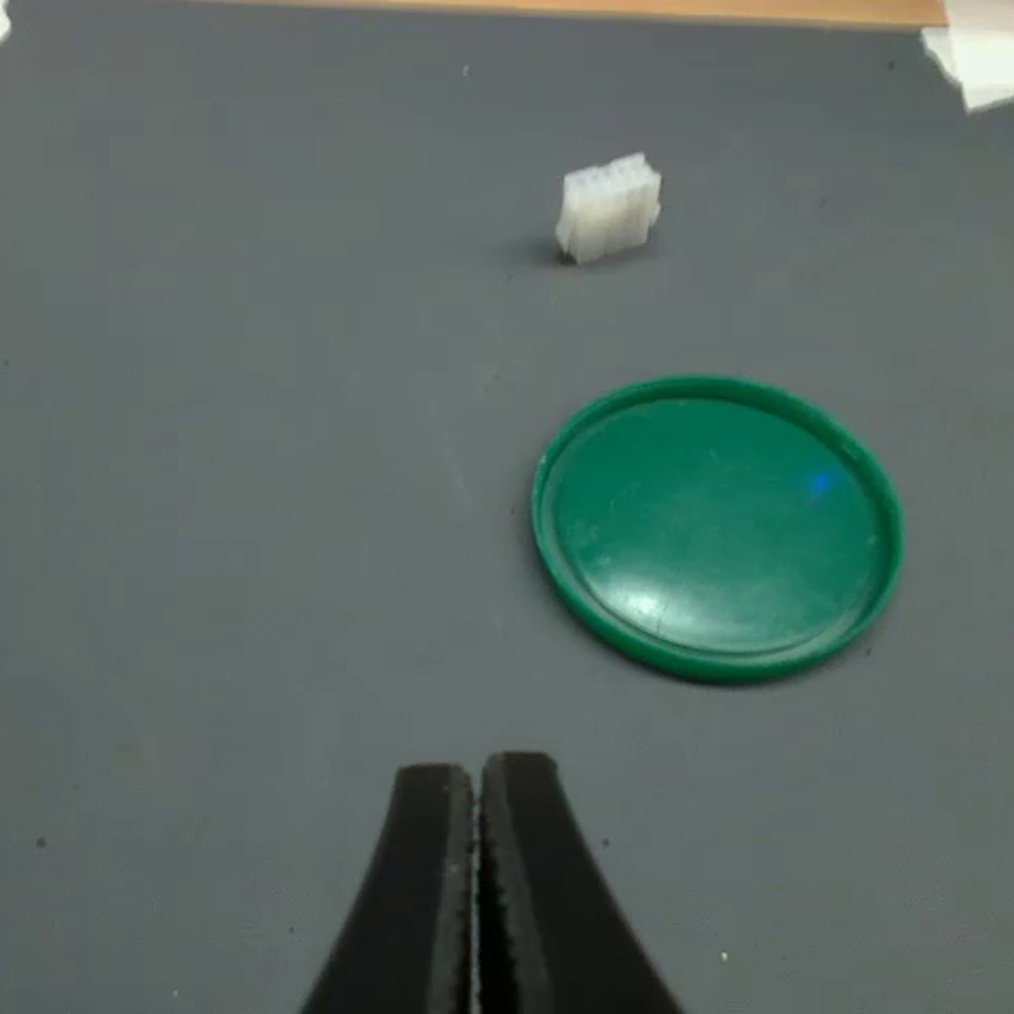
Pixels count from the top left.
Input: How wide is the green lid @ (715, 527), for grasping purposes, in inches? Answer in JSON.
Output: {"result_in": 3.3}
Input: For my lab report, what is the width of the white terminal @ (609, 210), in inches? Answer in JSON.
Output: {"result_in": 1.2}
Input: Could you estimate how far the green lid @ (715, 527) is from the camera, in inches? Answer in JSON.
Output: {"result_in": 12.0}
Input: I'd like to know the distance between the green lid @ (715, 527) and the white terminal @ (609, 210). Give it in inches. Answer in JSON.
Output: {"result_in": 4.0}
